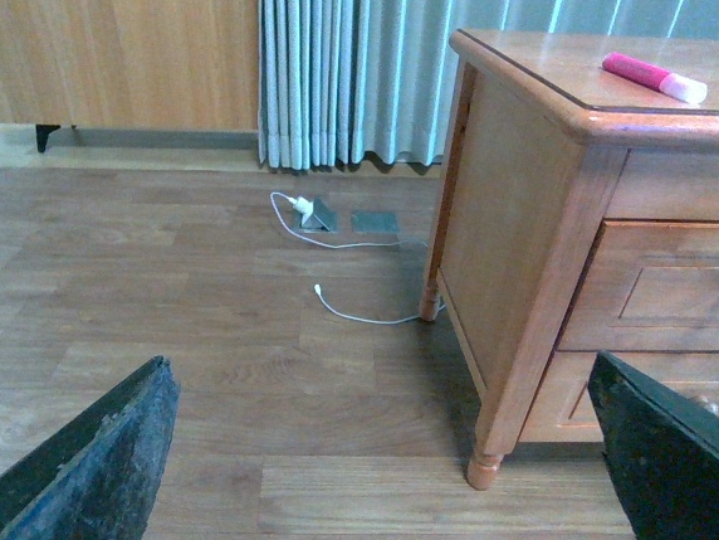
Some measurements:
What's the range from the camera to the pink marker? Answer: Approximately 15.3 inches.
Which way, and how far, should the hand shift sideways to be centered on the pink marker? Answer: Should be 10.7 inches to the right.
